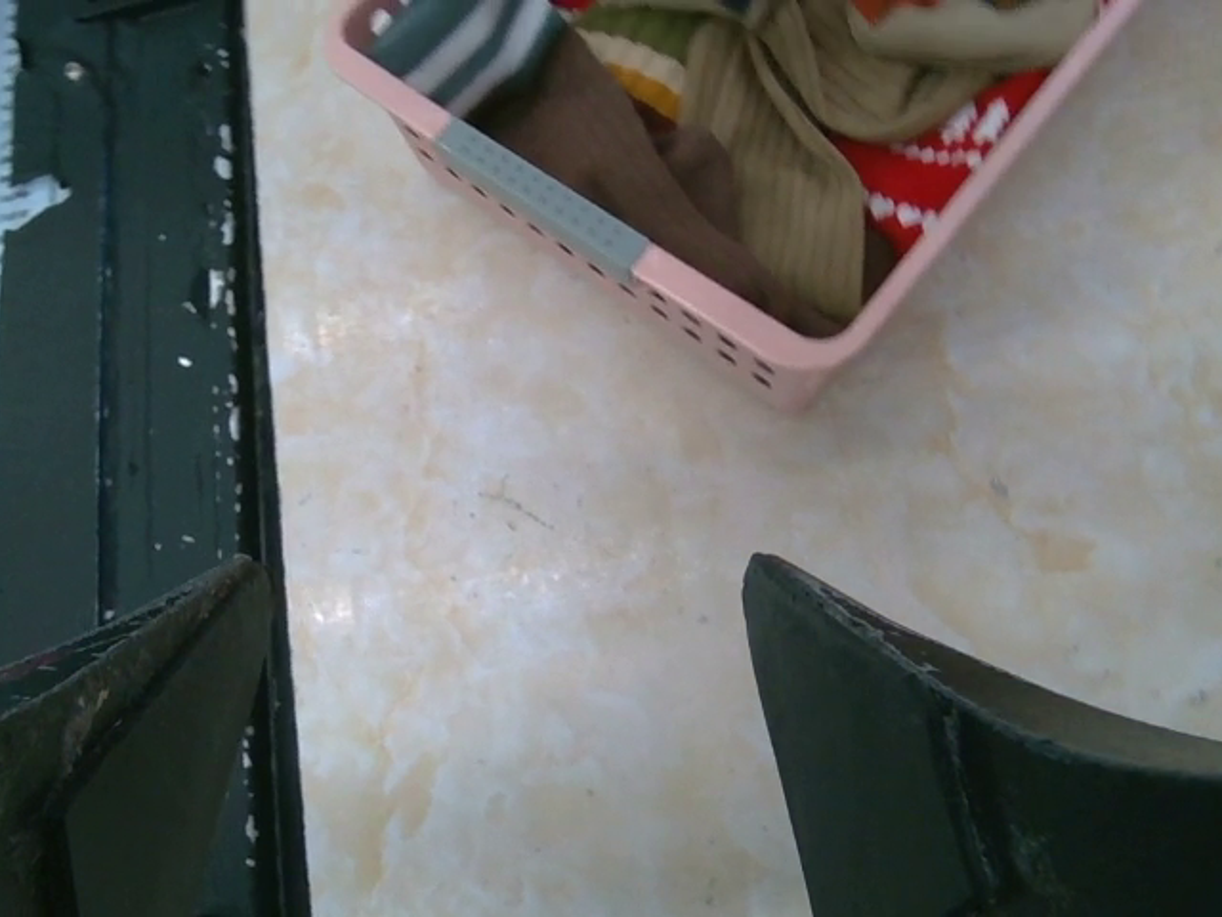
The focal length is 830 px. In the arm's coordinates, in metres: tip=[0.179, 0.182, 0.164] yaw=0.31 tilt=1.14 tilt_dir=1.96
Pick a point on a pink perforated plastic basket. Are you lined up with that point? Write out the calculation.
Pink perforated plastic basket: at (778, 362)
Going straight down, the gripper lands at: (583, 632)
Offset right in the image ≈ 0.061 m
Offset up in the image ≈ 0.066 m
Image right, in the arm's axes = (cos(yaw), sin(yaw)) = (cos(0.31), sin(0.31)) = (0.952, 0.305)
Image up, in the arm's axes = (-sin(yaw), cos(yaw)) = (-0.305, 0.952)
Move = offset right × image right + offset up × image up = 0.061 × (0.952, 0.305) + 0.066 × (-0.305, 0.952) = (0.038, 0.081) m
Goal = tip + move = (0.179, 0.182) + (0.038, 0.081) = (0.217, 0.263) m
Distance to move = √(0.038² + 0.081²) = 0.089 m
Lined up (within 0.02 m)? 0.089 ≥ 0.02, so no
